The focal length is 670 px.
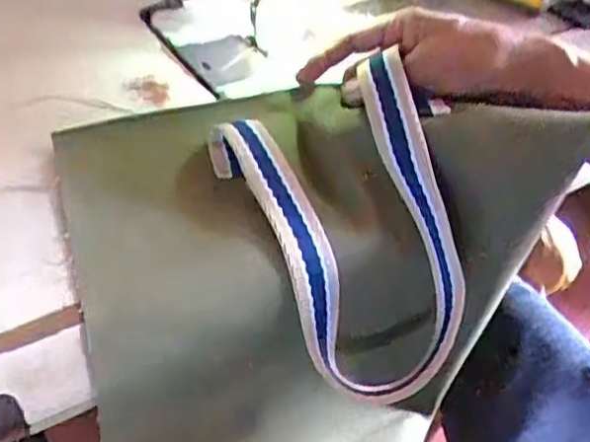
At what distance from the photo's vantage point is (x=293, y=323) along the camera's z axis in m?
0.403

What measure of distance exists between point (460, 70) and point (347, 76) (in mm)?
82

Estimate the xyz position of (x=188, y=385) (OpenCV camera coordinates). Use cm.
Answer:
(-6.0, 9.3, 37.8)

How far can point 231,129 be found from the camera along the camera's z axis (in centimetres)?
42.5

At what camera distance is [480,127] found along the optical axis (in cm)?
43.4

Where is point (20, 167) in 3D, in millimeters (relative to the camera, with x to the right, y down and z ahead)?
(-179, -35, 431)

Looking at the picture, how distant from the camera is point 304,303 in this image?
386mm

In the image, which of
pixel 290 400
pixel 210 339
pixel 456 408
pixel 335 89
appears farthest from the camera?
pixel 456 408

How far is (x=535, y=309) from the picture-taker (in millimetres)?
575

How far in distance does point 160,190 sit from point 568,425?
1.115ft

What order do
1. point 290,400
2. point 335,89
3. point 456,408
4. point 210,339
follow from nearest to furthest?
point 210,339 → point 290,400 → point 335,89 → point 456,408

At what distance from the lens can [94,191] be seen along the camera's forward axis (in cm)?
40.9

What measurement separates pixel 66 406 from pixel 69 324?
0.134 feet

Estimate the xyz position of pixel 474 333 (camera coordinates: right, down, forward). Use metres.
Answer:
(0.125, 0.079, 0.476)

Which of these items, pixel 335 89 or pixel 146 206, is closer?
pixel 146 206

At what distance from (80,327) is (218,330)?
0.076 m

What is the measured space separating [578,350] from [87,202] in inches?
15.73

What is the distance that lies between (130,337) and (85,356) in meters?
0.024

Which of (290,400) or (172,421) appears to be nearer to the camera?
(172,421)

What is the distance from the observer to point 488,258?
0.453 metres

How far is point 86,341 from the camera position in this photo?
0.338 meters

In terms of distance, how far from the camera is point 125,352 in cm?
34.8
